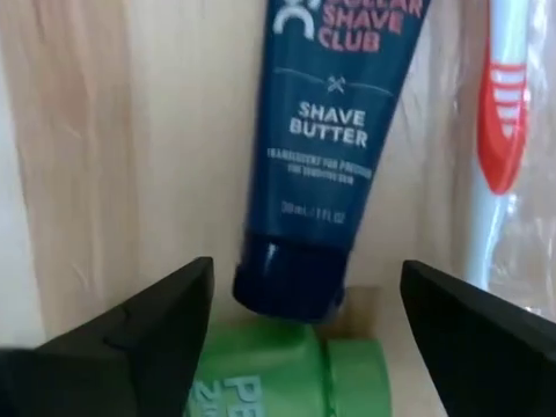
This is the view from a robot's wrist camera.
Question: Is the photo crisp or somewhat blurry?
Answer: The photo is somewhat blurry, with soft edges on most of the objects.

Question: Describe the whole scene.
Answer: A dark navy tube of shave butter lies on a light wooden surface, with a green bottle below it and a red-and-white toothbrush to the right. Two black gripper fingers reach in from the lower left and lower right.

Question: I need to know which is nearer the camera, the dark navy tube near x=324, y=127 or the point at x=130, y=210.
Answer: the dark navy tube near x=324, y=127

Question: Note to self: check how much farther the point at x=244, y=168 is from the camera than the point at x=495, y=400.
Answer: 1.6 inches

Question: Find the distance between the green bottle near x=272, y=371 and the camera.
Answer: 3.9 inches

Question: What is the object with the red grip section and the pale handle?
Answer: It looks like a toothbrush.

